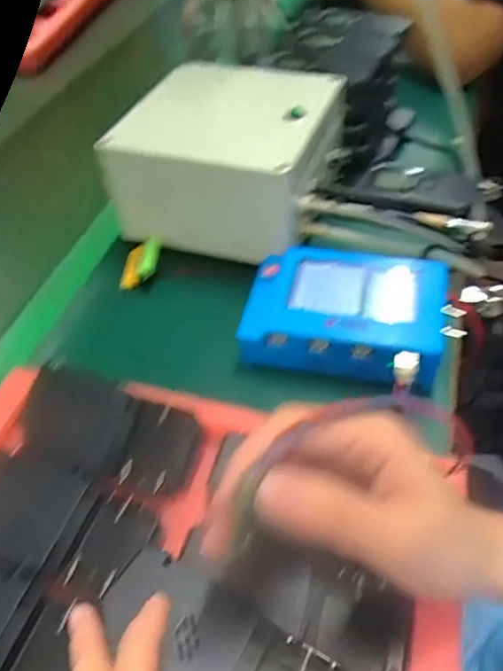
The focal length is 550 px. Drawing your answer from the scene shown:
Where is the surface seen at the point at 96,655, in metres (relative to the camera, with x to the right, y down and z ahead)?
(-0.062, 0.128, 0.221)

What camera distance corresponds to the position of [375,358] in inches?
14.63

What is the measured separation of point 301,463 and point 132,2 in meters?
0.81

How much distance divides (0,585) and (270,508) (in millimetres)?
170

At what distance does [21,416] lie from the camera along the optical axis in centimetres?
35.3

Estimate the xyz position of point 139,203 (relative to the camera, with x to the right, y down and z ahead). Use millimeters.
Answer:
(-92, -108, 449)

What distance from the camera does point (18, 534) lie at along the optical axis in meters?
0.30

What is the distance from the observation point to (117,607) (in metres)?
0.26

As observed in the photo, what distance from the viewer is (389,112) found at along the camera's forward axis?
60.2 centimetres

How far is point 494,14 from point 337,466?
0.61 meters

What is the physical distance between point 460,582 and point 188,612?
4.68 inches

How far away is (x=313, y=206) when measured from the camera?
43.5cm

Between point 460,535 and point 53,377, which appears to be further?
point 53,377

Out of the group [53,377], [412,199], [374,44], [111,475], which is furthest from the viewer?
[374,44]

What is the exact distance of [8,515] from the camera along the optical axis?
31.0 cm

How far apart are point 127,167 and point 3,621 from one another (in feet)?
1.03

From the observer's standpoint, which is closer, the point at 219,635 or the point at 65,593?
the point at 219,635

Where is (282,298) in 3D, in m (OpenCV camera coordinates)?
(0.022, -0.027, 0.400)

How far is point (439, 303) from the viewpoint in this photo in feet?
1.31

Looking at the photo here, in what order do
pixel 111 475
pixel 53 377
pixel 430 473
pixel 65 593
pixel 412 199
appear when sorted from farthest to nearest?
1. pixel 412 199
2. pixel 53 377
3. pixel 111 475
4. pixel 65 593
5. pixel 430 473

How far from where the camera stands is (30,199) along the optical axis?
0.97 m

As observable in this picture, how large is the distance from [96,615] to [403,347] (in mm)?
235

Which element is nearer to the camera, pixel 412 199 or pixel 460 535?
pixel 460 535
